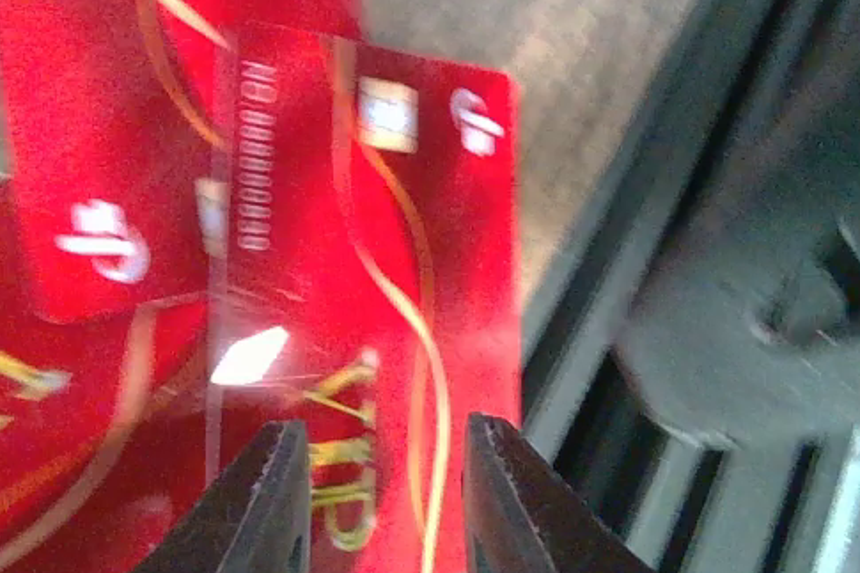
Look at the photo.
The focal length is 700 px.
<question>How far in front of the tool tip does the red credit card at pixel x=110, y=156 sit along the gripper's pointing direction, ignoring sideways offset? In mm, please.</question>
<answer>13</answer>
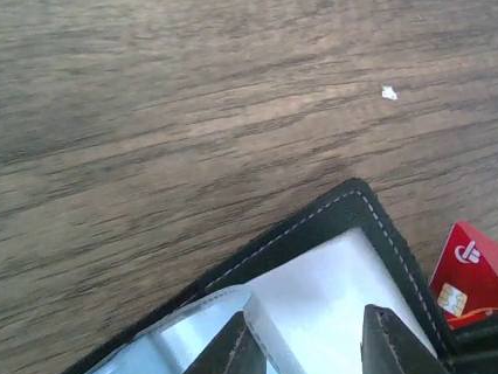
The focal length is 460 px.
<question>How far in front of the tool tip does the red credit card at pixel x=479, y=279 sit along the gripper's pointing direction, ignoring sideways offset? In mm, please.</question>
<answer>60</answer>
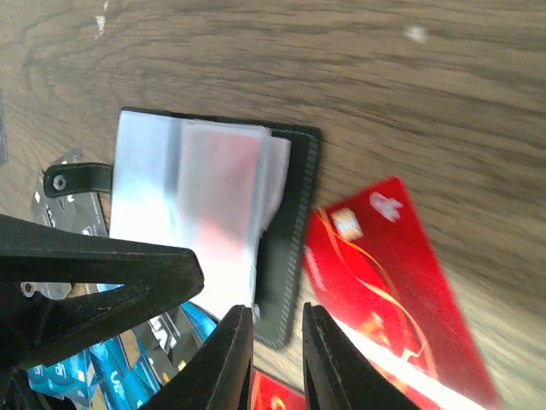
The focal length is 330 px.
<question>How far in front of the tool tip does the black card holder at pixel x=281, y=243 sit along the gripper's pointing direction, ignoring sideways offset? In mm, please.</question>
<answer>59</answer>
